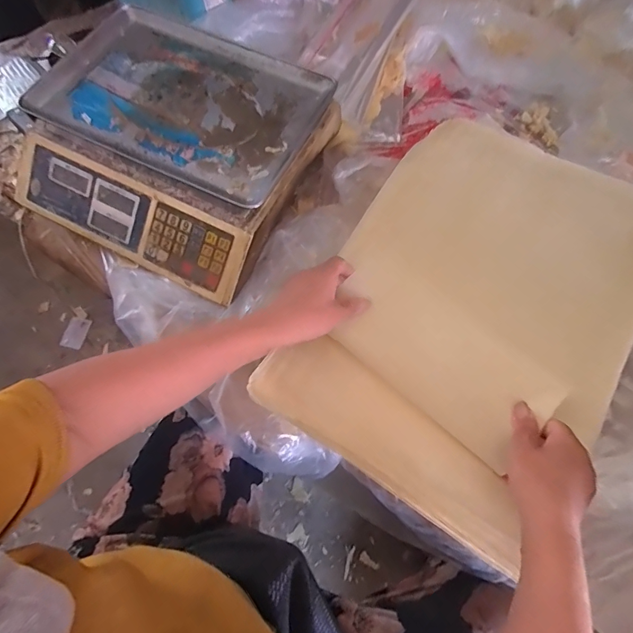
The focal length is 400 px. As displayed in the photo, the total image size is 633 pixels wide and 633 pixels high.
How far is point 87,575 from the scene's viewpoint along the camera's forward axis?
10.61 inches

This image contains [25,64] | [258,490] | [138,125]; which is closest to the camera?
[138,125]

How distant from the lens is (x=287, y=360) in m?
0.447

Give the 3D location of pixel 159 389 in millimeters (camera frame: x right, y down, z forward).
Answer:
(-137, 63, 345)

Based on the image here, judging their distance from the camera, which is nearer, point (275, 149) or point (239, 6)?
point (275, 149)

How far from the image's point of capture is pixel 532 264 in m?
0.500

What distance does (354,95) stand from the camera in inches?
24.34

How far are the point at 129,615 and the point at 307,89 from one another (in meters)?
0.565

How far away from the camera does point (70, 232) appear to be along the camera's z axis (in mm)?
530

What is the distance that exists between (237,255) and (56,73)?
1.141ft

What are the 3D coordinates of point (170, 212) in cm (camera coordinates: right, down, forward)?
(-17.6, -12.5, 47.3)

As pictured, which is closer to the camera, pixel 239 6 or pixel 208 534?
pixel 208 534

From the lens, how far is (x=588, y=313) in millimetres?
469

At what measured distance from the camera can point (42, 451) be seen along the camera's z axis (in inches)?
10.83

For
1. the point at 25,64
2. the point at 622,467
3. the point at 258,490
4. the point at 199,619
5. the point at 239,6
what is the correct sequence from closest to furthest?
the point at 199,619
the point at 622,467
the point at 258,490
the point at 239,6
the point at 25,64

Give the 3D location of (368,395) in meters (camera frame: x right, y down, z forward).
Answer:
(0.055, 0.084, 0.435)

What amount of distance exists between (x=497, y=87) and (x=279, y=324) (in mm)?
572

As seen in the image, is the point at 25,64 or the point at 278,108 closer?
the point at 278,108

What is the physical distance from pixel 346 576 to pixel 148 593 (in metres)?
0.264

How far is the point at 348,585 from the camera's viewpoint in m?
0.485

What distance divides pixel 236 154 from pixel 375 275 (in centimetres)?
22.2

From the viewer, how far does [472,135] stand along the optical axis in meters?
0.563

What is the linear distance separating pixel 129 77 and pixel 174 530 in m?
0.583
